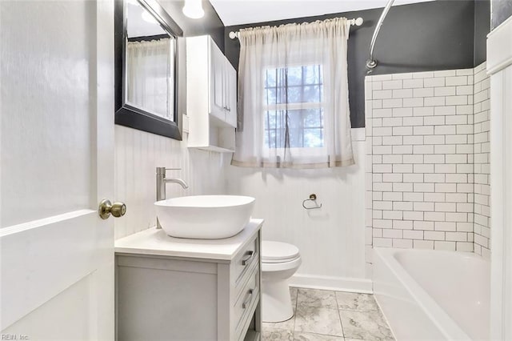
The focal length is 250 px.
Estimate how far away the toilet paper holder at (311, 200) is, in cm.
225.0
